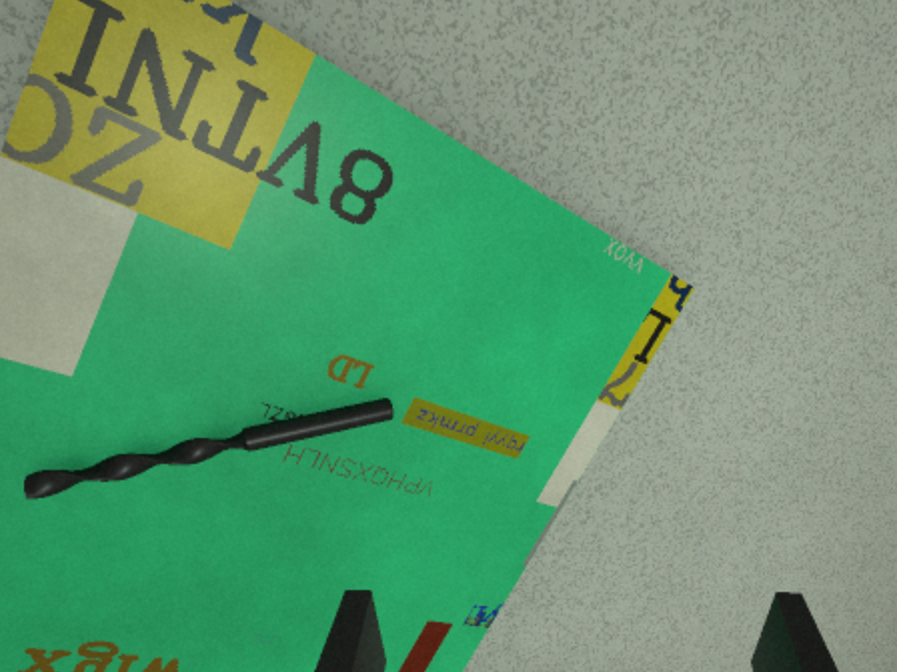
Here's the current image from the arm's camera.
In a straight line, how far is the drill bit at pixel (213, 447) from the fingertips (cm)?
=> 9.8 cm
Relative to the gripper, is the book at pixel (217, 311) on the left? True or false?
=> True
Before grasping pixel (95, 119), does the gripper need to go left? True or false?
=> True
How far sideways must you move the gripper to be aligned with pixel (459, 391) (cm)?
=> 2.7 cm left
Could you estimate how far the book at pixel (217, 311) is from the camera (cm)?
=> 14.7 cm
